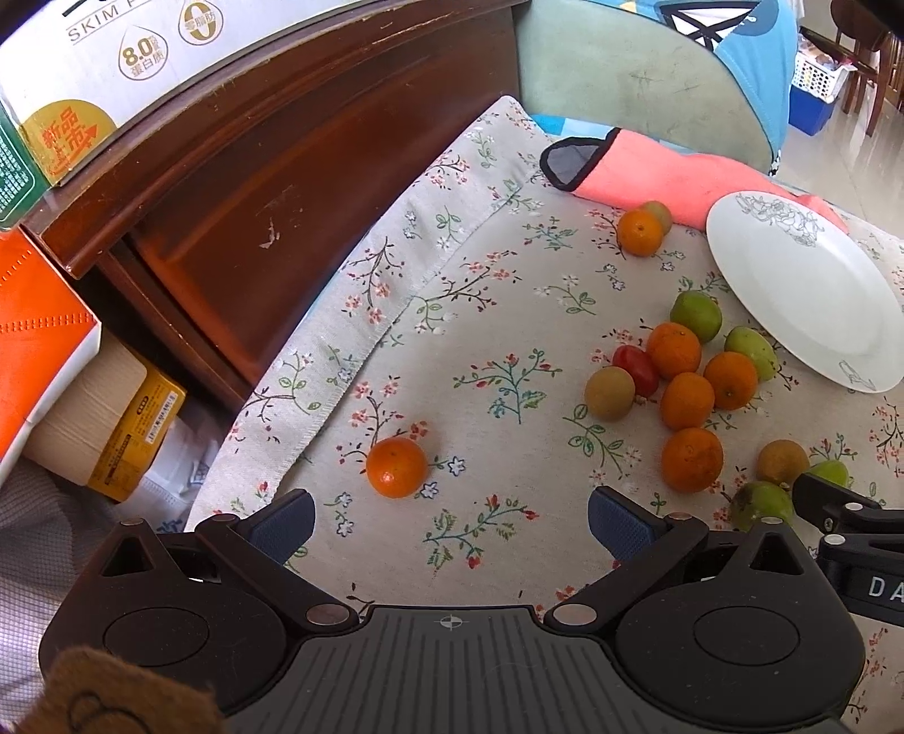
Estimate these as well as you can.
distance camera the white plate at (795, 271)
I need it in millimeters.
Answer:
From the lens, the white plate at (795, 271) is about 239 mm away.
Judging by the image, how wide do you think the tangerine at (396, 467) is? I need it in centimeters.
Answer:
In reality, the tangerine at (396, 467) is 3.0 cm wide.
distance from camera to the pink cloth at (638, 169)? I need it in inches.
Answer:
The pink cloth at (638, 169) lies at roughly 11.2 in from the camera.
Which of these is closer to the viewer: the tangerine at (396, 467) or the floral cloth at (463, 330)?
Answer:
Depth-wise, of the tangerine at (396, 467) and the floral cloth at (463, 330), the nearer is the tangerine.
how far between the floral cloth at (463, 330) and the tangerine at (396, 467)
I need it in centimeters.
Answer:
A straight line from the floral cloth at (463, 330) to the tangerine at (396, 467) would be 10.1 cm long.
